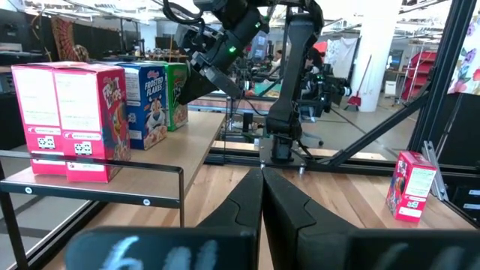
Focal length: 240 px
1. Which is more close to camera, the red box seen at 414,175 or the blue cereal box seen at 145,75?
The closer one is the blue cereal box.
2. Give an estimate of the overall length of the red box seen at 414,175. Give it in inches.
Estimated 5.4 in.
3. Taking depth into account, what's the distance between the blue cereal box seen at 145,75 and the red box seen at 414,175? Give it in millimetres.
It's about 500 mm.
